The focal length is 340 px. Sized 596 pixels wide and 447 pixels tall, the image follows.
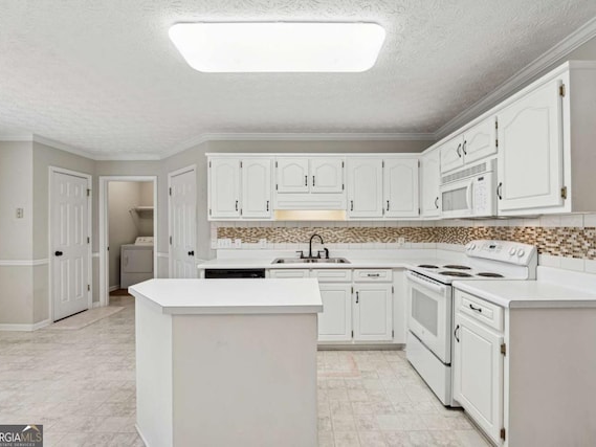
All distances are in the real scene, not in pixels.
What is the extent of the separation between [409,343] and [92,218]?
4.96m

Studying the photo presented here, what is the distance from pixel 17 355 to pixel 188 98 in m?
3.06

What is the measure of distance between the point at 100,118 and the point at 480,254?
156 inches

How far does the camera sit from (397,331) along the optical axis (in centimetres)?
351

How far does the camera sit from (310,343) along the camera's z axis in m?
1.67

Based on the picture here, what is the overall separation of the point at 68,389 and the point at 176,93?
8.36 feet

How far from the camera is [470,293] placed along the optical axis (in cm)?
214

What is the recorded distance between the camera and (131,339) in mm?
3947

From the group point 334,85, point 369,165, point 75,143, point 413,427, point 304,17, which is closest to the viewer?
point 304,17

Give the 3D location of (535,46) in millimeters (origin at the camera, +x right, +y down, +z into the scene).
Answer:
(1518, -1128, 2115)

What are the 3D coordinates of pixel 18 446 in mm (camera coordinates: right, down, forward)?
(-1741, 1393, 2200)

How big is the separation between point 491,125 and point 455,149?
2.06 feet

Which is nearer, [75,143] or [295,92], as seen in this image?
[295,92]

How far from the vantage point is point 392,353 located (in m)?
3.47

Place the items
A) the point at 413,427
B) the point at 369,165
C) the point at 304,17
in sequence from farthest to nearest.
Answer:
the point at 369,165, the point at 413,427, the point at 304,17

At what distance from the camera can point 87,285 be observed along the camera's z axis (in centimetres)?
534

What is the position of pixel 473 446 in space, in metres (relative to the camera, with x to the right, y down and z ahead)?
(1.05, 1.33, 1.99)

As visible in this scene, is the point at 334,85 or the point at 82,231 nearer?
the point at 334,85

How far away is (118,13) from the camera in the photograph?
1831 millimetres

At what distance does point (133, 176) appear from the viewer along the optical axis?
5446mm

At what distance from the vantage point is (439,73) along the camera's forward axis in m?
2.52

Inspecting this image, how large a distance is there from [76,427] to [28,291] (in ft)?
9.32
